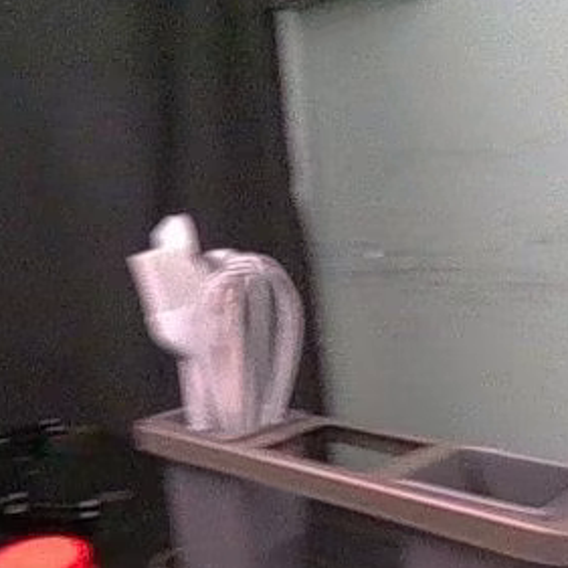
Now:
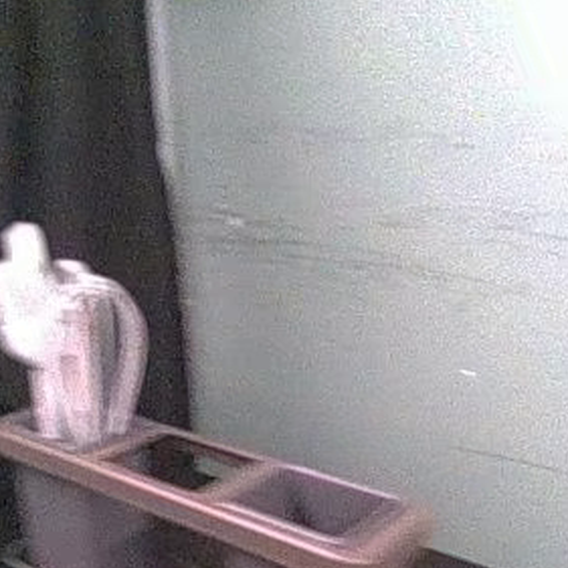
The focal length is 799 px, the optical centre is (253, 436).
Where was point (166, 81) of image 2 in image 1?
[301, 120]
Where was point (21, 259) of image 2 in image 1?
[172, 248]
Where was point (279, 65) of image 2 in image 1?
[417, 91]
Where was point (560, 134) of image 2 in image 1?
out of view
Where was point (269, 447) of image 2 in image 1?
hidden
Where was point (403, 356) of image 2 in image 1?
[560, 381]
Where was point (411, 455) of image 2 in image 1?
out of view
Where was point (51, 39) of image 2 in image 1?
[190, 86]
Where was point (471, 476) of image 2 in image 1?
out of view
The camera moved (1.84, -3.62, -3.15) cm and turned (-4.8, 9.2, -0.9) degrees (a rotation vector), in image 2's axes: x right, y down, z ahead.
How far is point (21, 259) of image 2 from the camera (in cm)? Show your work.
Same point in image 1: (172, 248)
Lens distortion: small
Without the rotation = (172, 248) rotated by (4.8, -9.2, 0.9) degrees = (39, 166)
Parallax in y = 166 - 259 = -93 px
Pixels from centre = 166 - 436 = -270 px
Depth = (focal length * move down - pixels from centre * move ahead) / parallax = (799 * (-3.62) - (-270) * (-3.15)) / (-93) = (-2892.38 - 850.5) / (-93) = -3742.88 / (-93) = 40.2 cm
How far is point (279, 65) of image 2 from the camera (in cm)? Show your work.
Same point in image 1: (417, 91)
Lens distortion: small
Without the rotation = (417, 91) rotated by (4.8, -9.2, 0.9) degrees = (296, 18)
Parallax in y = 18 - 65 = -47 px
Pixels from centre = 18 - 436 = -418 px
Depth = (focal length * move down - pixels from centre * move ahead) / parallax = (799 * (-3.62) - (-418) * (-3.15)) / (-47) = (-2892.38 - 1316.7) / (-47) = -4209.08 / (-47) = 89.6 cm
